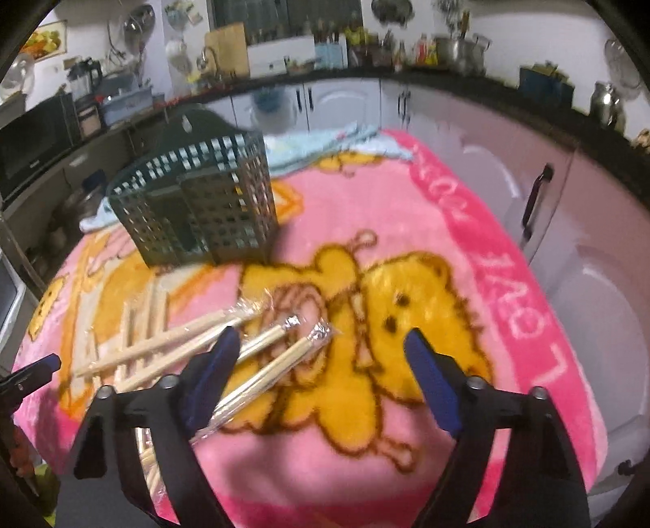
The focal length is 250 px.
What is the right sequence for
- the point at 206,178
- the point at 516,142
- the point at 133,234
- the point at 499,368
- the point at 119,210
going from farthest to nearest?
the point at 516,142 → the point at 133,234 → the point at 119,210 → the point at 206,178 → the point at 499,368

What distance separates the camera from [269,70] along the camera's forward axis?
4.502ft

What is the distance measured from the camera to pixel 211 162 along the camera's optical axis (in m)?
0.231

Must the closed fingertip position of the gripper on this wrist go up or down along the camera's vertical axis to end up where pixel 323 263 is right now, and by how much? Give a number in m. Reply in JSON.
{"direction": "up", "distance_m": 0.039}

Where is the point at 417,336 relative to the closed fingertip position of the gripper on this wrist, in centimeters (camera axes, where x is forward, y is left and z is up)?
(-2.8, -4.0, 0.6)

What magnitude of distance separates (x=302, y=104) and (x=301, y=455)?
142.4 centimetres

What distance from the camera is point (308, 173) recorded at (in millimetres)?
394

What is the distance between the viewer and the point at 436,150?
611mm

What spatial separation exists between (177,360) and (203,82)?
1.984 metres

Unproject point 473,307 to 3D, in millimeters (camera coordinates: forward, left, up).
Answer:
(185, -130, -35)

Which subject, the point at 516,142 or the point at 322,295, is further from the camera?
the point at 516,142

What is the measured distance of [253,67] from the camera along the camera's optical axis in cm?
135.0

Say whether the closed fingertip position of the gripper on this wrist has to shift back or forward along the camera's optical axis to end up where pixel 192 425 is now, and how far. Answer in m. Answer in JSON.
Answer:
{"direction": "back", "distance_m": 0.070}

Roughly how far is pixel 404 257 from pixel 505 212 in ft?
0.920

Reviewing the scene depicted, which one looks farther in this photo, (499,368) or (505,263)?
(505,263)

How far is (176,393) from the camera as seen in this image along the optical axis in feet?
0.211

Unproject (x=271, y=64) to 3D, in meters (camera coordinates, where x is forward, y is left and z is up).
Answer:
(1.341, 0.376, 1.468)

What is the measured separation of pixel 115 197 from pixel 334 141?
15.87 inches

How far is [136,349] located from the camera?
0.166 meters

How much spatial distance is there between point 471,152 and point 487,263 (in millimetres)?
355

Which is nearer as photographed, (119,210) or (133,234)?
(119,210)

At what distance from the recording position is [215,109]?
112.4cm

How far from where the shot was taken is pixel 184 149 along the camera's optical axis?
0.229 meters

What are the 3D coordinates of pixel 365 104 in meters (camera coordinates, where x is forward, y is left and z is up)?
(1.131, -0.231, 0.876)

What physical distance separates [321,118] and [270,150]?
96.6 centimetres

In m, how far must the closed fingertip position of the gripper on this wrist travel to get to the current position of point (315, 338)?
0.056

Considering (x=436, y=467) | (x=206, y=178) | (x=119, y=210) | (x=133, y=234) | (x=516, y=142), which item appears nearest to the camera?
(x=436, y=467)
